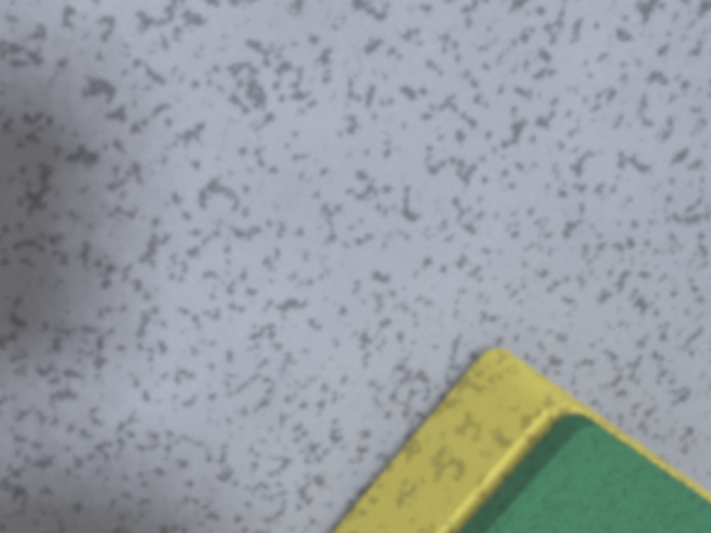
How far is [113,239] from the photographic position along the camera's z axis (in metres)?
0.126

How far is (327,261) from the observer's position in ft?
0.466

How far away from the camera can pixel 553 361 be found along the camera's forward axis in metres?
0.168

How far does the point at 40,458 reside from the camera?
0.440 ft
